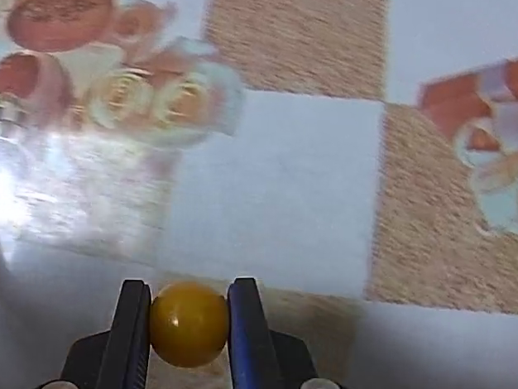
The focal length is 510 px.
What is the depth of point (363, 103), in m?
0.158
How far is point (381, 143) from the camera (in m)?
0.154
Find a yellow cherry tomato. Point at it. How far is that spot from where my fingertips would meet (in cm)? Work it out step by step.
Where the fingertips would meet: at (189, 308), depth: about 12.9 cm
Yellow cherry tomato: at (188, 322), depth: about 11.2 cm
Ahead = object depth - fingertip depth = 11.2 - 12.9 = -1.7 cm
Right of the fingertips: about 0.0 cm
Down from the fingertips: about -0.2 cm
Total distance = sqrt(ahead^2 + right^2 + down^2) = sqrt((-1.7)^2 + 0.0^2 + (-0.2)^2) = 1.7 cm
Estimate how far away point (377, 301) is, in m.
0.143
